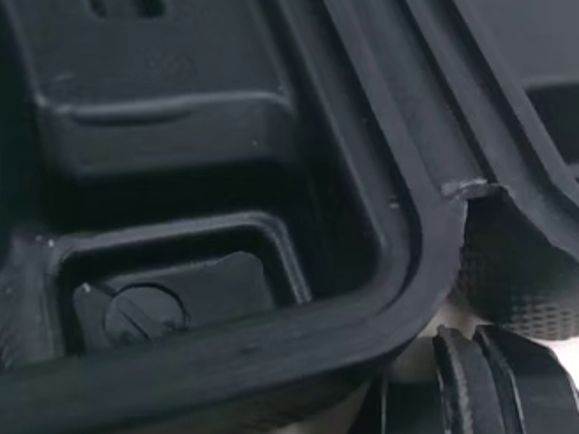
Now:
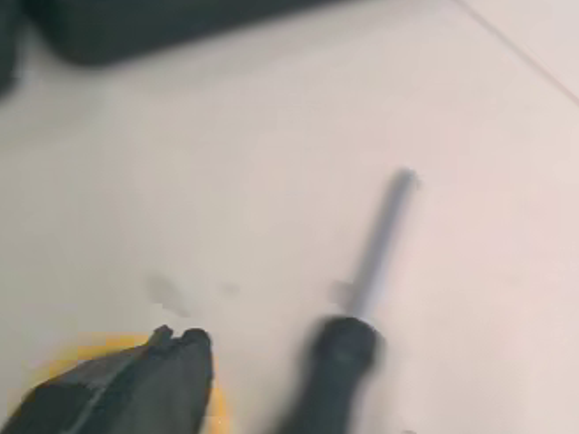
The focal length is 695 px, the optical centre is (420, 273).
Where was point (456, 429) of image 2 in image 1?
out of view
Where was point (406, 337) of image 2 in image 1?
out of view
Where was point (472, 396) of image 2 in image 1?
out of view
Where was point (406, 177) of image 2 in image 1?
out of view
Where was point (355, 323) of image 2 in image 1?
out of view
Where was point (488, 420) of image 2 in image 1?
out of view
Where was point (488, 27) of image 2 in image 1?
out of view
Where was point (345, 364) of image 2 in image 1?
out of view
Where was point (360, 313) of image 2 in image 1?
out of view
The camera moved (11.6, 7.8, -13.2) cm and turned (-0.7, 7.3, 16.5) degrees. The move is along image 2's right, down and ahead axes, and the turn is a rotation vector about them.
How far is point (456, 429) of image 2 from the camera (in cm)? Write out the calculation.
Same point in image 1: out of view, so can't triangulate
Depth by eye ≈ 19.0 cm
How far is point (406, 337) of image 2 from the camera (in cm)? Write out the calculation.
Same point in image 1: out of view, so can't triangulate
Depth by eye ≈ 20.3 cm
